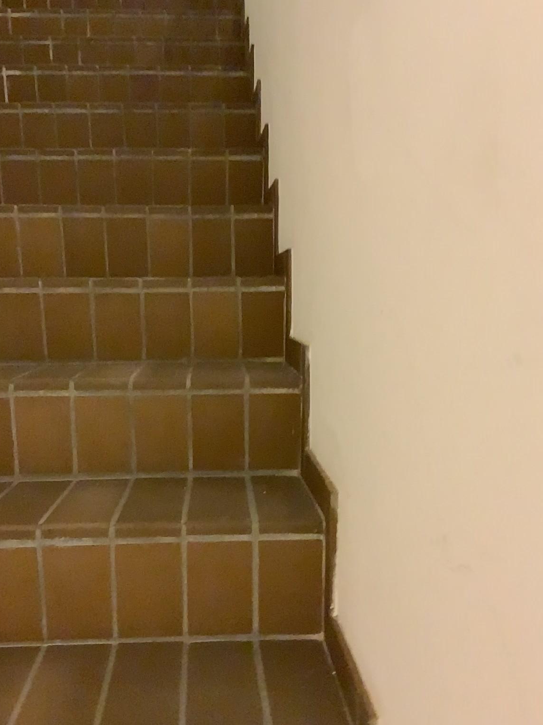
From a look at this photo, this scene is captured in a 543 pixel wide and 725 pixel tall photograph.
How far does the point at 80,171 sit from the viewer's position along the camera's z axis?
2151mm

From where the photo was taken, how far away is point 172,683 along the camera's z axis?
1007 mm

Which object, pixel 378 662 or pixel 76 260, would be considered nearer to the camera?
pixel 378 662

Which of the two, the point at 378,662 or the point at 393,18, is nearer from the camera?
the point at 393,18

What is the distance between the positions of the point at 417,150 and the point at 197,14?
293 centimetres

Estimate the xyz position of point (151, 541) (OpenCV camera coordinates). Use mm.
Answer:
(-176, 261, 1111)

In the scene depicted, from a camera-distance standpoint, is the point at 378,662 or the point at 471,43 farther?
the point at 378,662

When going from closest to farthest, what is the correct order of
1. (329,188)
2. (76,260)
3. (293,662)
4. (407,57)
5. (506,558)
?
(506,558) → (407,57) → (293,662) → (329,188) → (76,260)

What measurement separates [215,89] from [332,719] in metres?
2.24

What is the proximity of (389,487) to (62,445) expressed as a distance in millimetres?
762

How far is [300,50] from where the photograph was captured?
149 cm

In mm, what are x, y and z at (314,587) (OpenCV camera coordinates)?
(64, 335, 1136)

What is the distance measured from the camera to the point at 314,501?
1180mm

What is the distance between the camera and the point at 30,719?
3.01 ft

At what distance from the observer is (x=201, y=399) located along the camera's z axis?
54.3 inches

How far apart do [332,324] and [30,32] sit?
2467mm

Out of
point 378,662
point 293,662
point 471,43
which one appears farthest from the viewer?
point 293,662

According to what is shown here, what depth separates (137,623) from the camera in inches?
44.7

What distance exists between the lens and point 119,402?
137 cm

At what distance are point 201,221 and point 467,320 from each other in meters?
1.50

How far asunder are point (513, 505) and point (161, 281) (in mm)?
1276

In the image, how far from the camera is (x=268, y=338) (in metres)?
1.67

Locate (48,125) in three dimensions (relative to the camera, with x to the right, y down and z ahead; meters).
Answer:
(-0.69, -0.73, 2.35)
